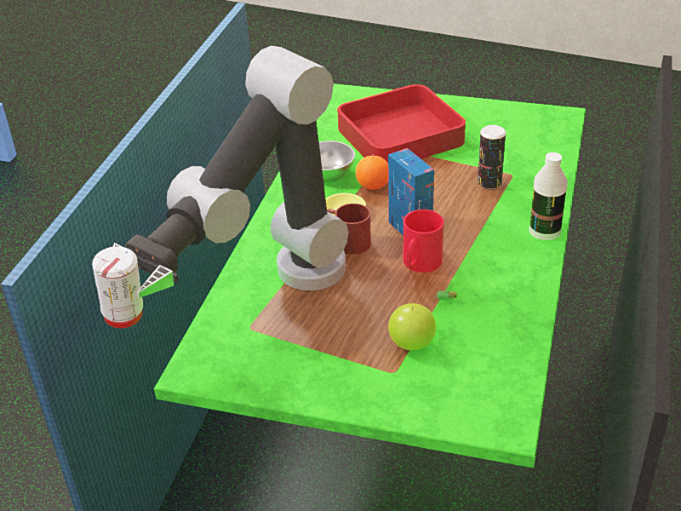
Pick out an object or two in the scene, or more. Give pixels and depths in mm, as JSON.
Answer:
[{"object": "box", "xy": [408, 186], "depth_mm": 1882}, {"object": "jar", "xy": [118, 286], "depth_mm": 1508}]

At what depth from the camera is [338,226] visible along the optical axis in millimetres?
1804

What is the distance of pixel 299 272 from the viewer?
1.839 meters

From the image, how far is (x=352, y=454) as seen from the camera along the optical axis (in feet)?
8.029

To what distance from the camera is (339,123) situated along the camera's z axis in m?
2.290

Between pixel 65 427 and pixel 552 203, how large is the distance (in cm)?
102.8

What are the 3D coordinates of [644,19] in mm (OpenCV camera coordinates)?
(1232, -956, 3916)

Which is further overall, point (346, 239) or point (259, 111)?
point (346, 239)

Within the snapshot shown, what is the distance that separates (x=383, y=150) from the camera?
7.032ft

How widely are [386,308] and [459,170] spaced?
1.615 ft

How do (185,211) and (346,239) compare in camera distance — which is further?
(346,239)

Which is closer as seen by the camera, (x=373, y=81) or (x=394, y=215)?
(x=394, y=215)

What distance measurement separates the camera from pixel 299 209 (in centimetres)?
175.7

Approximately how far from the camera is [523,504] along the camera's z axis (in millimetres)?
2307

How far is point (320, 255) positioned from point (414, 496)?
0.819 meters

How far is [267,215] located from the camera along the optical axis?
2048 mm

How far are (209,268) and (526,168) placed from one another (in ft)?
2.731

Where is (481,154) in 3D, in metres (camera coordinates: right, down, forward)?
(0.299, -0.214, 2.052)
